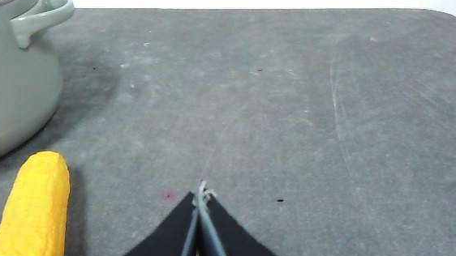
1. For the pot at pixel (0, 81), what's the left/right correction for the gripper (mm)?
Laterally, the pot at pixel (0, 81) lies away from the gripper tips by 158 mm to the left.
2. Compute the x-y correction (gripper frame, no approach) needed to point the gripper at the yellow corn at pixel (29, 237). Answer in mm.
The sideways and vertical offset from the gripper's axis to the yellow corn at pixel (29, 237) is 98 mm to the left and 60 mm down.
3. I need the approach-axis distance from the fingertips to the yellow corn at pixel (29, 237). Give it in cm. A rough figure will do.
The forward offset of the yellow corn at pixel (29, 237) from the gripper's fingertips along the gripper's axis is 6 cm.
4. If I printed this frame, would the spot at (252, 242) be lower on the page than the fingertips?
Yes.
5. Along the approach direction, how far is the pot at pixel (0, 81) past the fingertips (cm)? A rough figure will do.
Counting only the direction the gripper points, the pot at pixel (0, 81) is ahead of the jaw tips by 17 cm.
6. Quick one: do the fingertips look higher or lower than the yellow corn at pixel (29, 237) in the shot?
In the shot, the fingertips appear higher than the yellow corn at pixel (29, 237).
